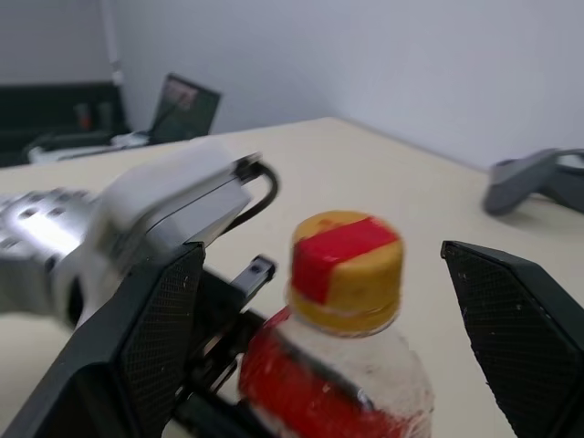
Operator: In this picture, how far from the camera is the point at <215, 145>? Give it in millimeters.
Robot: 130 millimeters
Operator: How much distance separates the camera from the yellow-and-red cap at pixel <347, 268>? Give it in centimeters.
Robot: 8.9 centimeters
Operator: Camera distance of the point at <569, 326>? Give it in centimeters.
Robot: 6.2 centimeters
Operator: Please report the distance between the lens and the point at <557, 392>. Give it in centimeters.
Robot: 6.1 centimeters
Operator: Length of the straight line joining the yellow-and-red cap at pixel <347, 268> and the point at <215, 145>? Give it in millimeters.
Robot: 70 millimeters
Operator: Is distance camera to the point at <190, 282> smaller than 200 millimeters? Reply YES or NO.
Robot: YES
